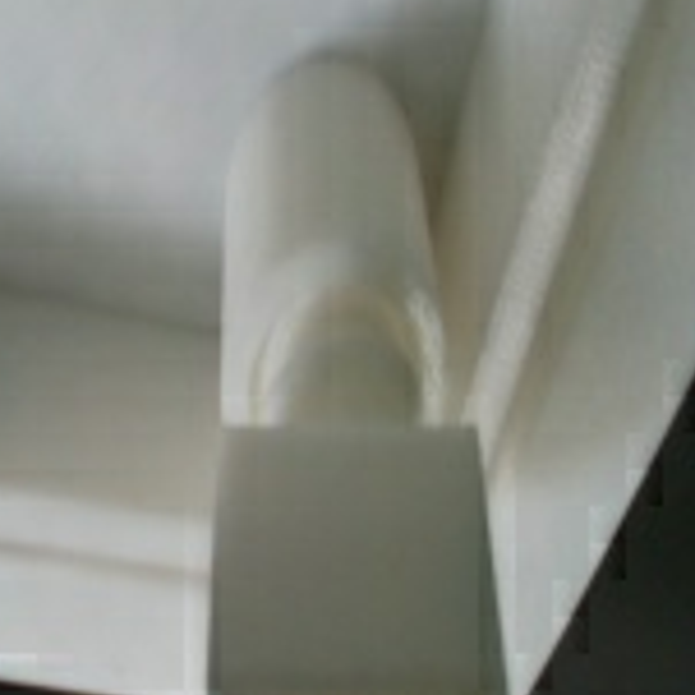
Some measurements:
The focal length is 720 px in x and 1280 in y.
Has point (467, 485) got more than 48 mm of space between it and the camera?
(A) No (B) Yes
B

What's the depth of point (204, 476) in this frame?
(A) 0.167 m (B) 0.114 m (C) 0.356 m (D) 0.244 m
B

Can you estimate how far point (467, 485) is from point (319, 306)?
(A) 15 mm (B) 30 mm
B

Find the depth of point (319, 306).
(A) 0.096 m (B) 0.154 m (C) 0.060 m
A

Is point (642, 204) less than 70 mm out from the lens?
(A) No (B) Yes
A

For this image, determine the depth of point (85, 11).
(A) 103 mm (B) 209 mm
A

